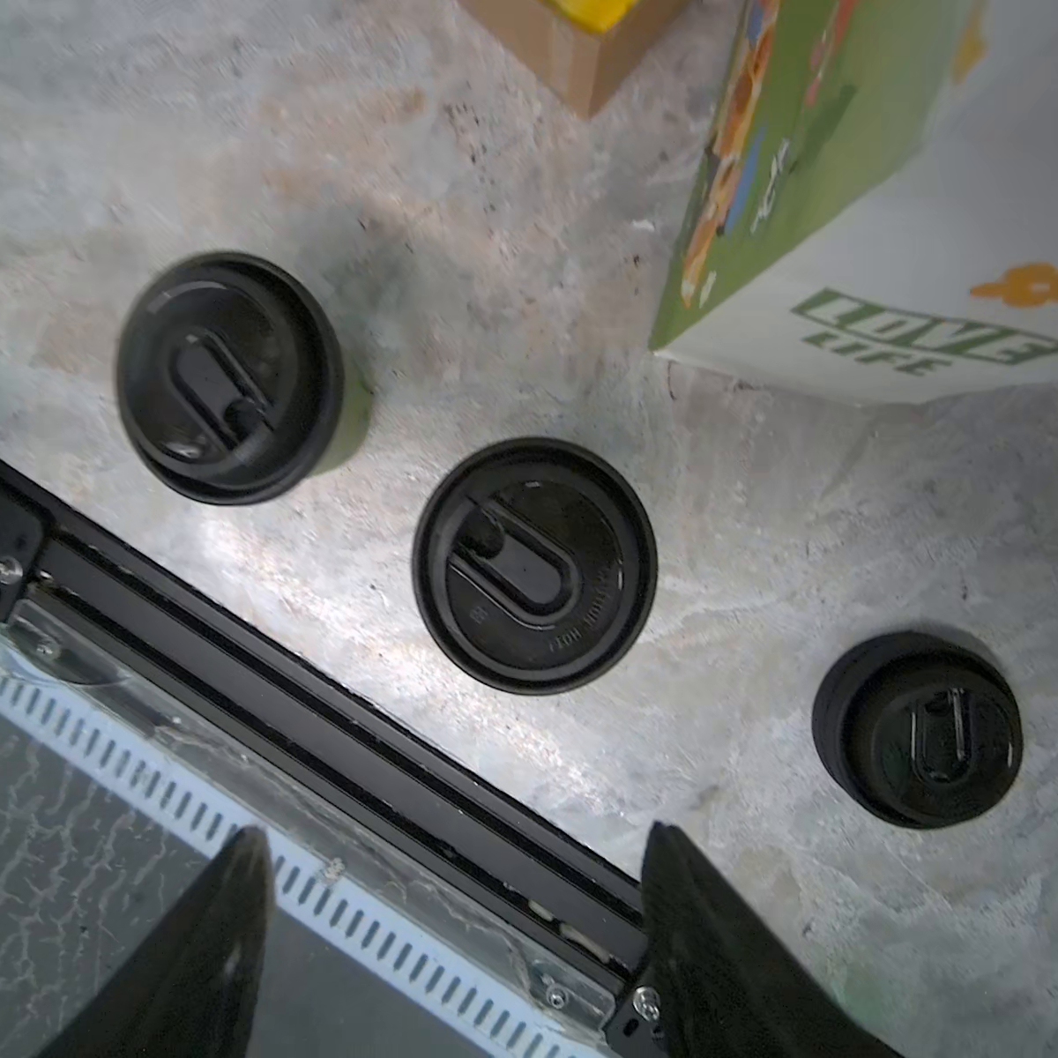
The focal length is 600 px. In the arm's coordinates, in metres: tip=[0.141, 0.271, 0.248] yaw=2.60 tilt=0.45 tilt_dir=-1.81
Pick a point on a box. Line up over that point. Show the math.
Box: pixel (583, 55)
Going straight down, the gripper lands at: (494, 659)
Offset right in the picture ≈ 0.034 m
Offset up in the picture ≈ 0.238 m
Picture right, in the arm's axes = (cos(yaw), sin(yaw)) = (cos(2.60), sin(2.60)) = (-0.857, 0.516)
Picture up, in the arm's axes = (-sin(yaw), cos(yaw)) = (-0.516, -0.857)
Move = offset right × picture right + offset up × picture up = 0.034 × (-0.857, 0.516) + 0.238 × (-0.516, -0.857) = (-0.152, -0.186) m
New position = tip + move = (0.141, 0.271) + (-0.152, -0.186) = (-0.011, 0.085) m
Distance to move = √((-0.152)² + (-0.186)²) = 0.240 m
Lined up before the move (within 0.02 m)? 0.240 ≥ 0.02, so no
